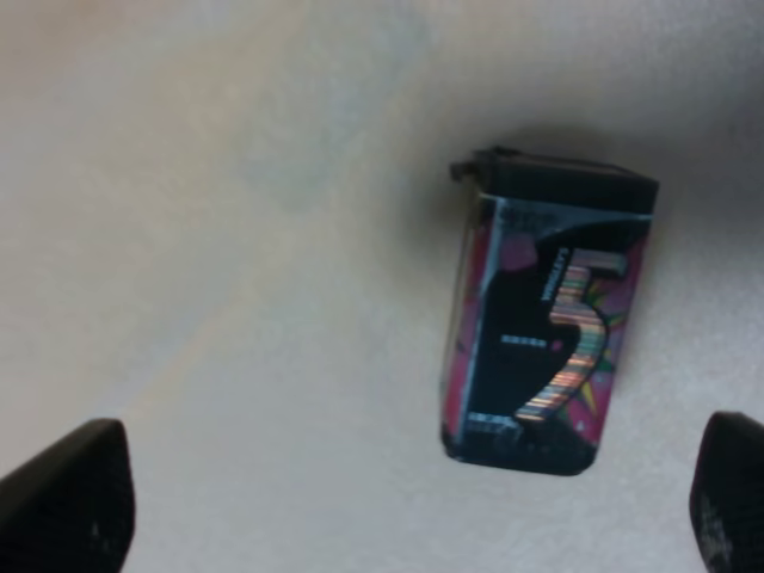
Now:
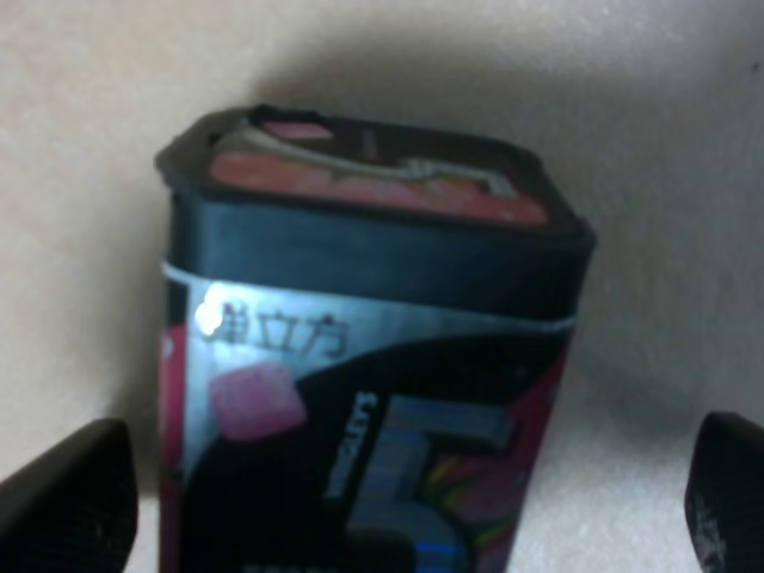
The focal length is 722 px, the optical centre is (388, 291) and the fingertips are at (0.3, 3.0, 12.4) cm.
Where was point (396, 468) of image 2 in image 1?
[574, 285]
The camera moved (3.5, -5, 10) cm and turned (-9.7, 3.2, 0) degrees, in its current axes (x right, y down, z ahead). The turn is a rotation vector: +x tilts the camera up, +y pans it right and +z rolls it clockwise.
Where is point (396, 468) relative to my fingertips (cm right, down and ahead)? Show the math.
Same point in image 1: (574, 285)
Lens distortion: small
Corrected for the turn = (574, 285) rotated by (9.7, -3.2, 0) degrees = (534, 162)
Parallax in y = 162 - 468 = -306 px
Pixels from centre = 162 - 291 = -129 px
Depth = (focal length × move down - pixels from centre × move ahead) / parallax = (722 × (-5) - (-129) × 10) / (-306) = (-3610 - (-1290)) / (-306) = -2320 / (-306) = 7.6 cm
Right of the camera = (x - centre x) × depth / focal length = (396 - 388) × 7.6 / 722 = 0.1 cm
Down from the camera = (y - centre y) × depth / focal length = (468 - 291) × 7.6 / 722 = 1.9 cm
Offset = (right, down, depth) - fingertips = (0.1, 1.9, 7.6) - (0.3, 3.0, 12.4) = (-0.2, -1.1, -4.8) cm
If I closed now, would that point be between the fingertips? no
